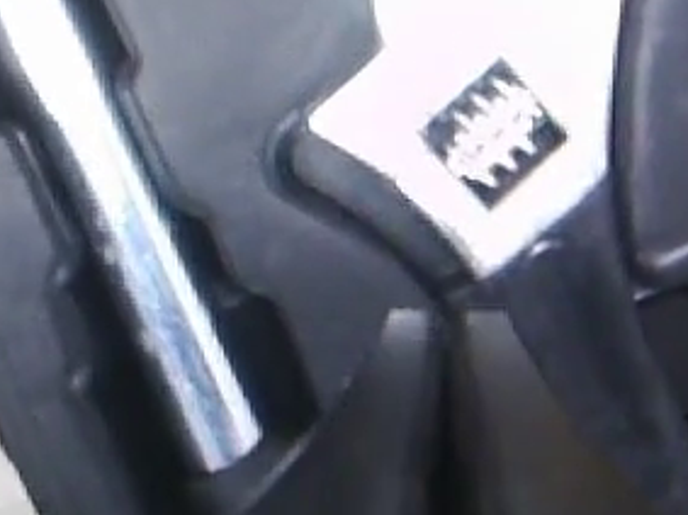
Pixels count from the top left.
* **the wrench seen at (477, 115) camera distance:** 17 cm.
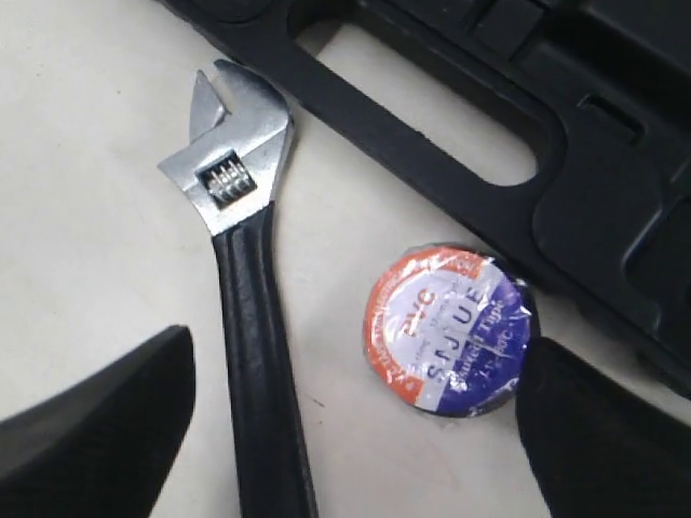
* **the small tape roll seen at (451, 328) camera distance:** 16 cm.
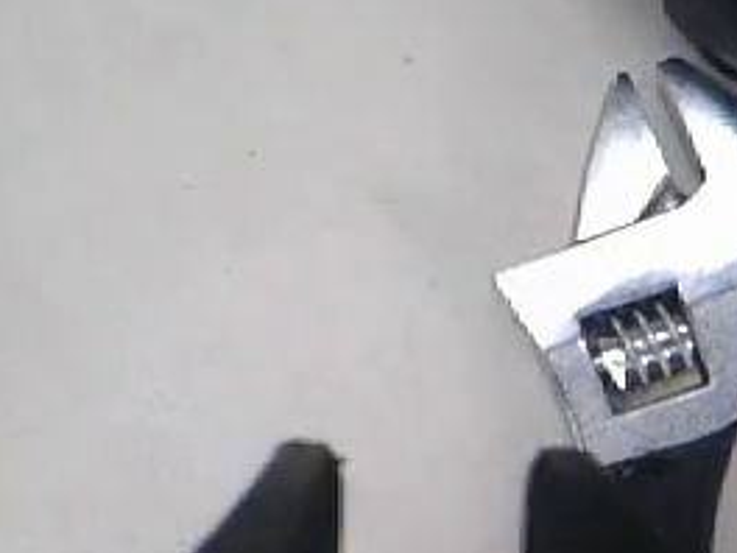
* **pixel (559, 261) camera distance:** 22 cm.
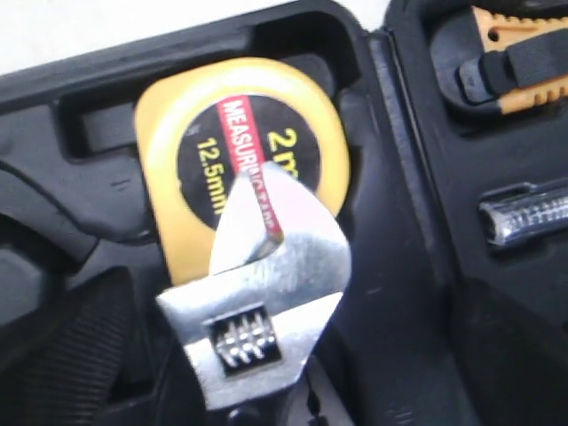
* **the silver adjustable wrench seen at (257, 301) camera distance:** 12 cm.
